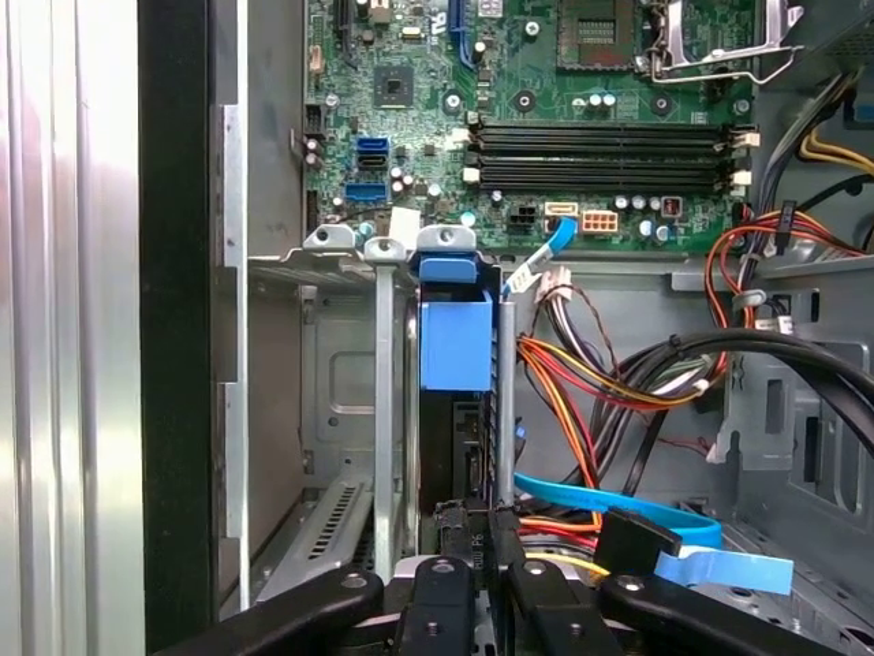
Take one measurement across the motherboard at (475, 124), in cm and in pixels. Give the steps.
Actual size ≈ 23.7 cm
Edge pixels: (306, 123), (747, 126)
Size in the image = √((747 - 306)² + (126 - 123)²) = 441 px
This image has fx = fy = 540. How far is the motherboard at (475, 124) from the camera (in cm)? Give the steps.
Depth = focal length × actual size / size in the image = 540 × 23.7 / 441 = 29.0 cm
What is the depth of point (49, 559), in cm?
32.7
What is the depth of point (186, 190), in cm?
14.4
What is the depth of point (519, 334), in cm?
29.3
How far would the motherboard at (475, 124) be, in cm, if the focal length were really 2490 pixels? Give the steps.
Depth = focal length × actual size / size in the image = 2490 × 23.7 / 441 = 133.8 cm
